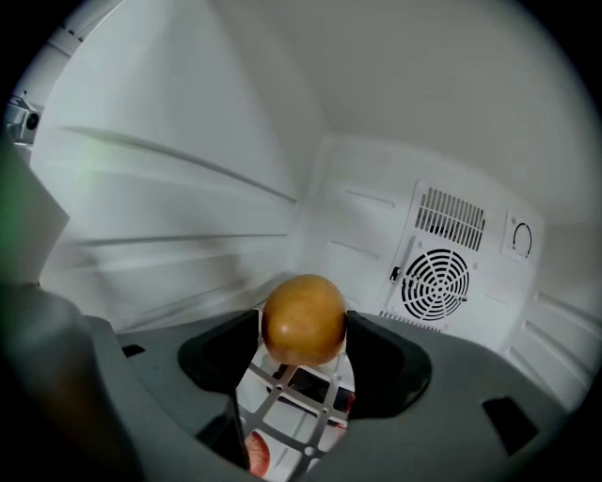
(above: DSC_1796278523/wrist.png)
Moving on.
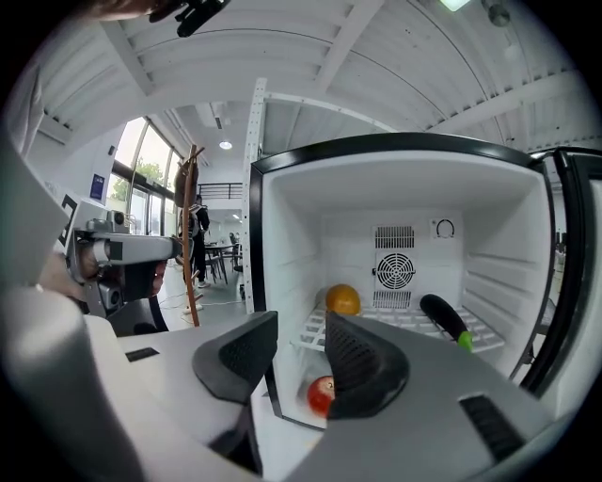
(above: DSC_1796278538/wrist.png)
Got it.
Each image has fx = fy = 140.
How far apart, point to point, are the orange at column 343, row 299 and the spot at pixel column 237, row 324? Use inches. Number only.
8.6
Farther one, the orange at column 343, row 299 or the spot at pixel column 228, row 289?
spot at pixel column 228, row 289
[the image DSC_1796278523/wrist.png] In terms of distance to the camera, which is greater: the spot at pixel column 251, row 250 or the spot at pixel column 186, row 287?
spot at pixel column 251, row 250
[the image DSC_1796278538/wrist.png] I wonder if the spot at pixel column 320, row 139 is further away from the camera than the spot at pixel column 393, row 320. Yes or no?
yes
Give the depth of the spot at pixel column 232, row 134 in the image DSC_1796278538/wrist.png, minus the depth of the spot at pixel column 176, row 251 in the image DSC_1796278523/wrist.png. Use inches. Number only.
150.0
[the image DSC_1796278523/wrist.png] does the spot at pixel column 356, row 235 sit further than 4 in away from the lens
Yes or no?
yes
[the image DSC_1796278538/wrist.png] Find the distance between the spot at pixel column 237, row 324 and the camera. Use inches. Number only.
2.9
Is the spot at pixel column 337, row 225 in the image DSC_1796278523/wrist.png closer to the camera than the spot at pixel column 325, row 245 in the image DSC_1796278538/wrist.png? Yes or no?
yes
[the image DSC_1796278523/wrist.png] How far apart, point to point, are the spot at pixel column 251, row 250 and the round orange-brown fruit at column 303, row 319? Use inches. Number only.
2.9
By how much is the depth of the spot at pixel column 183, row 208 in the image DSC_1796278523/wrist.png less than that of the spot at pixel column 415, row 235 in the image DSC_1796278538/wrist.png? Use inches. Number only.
7.9
